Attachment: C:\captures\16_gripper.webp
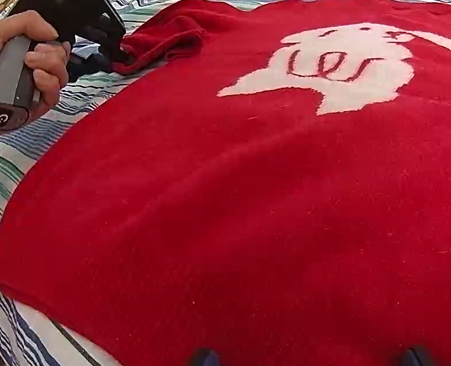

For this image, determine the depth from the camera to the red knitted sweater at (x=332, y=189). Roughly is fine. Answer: 0.13 m
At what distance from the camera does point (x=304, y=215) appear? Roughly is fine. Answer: 0.12 m
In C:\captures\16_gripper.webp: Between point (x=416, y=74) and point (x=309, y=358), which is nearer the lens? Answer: point (x=309, y=358)
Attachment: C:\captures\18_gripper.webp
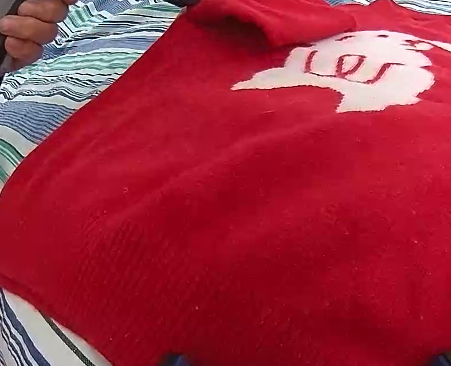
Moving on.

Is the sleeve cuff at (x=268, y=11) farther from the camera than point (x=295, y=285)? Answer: yes
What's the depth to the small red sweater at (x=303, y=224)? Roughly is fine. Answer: 0.11 m
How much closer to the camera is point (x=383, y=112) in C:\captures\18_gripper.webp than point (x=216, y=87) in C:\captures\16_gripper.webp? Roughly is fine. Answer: 0.09 m
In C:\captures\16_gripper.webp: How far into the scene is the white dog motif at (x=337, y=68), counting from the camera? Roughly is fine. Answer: 0.23 m
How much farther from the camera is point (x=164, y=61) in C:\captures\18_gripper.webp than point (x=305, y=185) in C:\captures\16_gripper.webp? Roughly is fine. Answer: 0.15 m
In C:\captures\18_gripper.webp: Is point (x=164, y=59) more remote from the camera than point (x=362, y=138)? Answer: yes
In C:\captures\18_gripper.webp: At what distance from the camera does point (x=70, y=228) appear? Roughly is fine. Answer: 0.16 m
